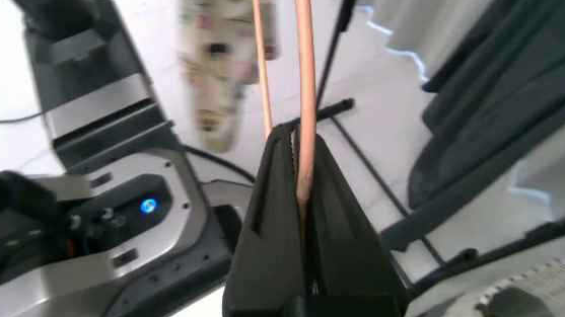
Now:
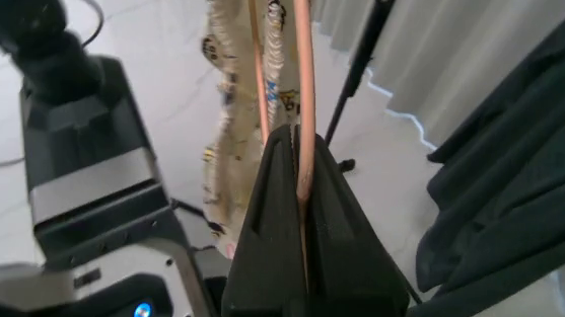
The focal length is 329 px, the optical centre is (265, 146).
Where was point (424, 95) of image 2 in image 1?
[424, 30]
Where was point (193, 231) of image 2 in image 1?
[201, 172]
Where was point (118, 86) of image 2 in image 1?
[111, 21]
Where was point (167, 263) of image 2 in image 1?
[166, 166]
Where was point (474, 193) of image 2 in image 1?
[457, 113]
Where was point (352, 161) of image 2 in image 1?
[351, 100]
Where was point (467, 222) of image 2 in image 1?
[451, 140]
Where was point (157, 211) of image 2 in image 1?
[155, 126]
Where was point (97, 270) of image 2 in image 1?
[109, 174]
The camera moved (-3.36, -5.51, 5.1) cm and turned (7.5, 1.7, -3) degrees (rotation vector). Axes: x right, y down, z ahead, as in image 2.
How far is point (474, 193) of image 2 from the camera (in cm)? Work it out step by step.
Match in image 1: (457, 113)
Lens distortion: small
With the camera's turn undone = (457, 113) rotated by (-7.5, -1.7, 3) degrees = (444, 166)
Shift in x = 444 − 474 = -30 px
Pixels from centre = 444 − 265 = 179 px
Depth = (focal length × move right − pixels from centre × move ahead) / shift = (329 × (-3.36) − 179 × 5.1) / (-30) = (-1105.44 − 912.9) / (-30) = -2018.34 / (-30) = 67.3 cm
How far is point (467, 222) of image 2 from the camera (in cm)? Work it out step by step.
Match in image 1: (451, 140)
Lens distortion: small
With the camera's turn undone = (451, 140) rotated by (-7.5, -1.7, 3) degrees = (439, 192)
Shift in y = 192 − 222 = -30 px
Pixels from centre = 192 − 146 = 46 px
Depth = (focal length × move down − pixels from centre × move ahead) / shift = (329 × (-5.51) − 46 × 5.1) / (-30) = (-1812.79 − 234.6) / (-30) = -2047.39 / (-30) = 68.2 cm
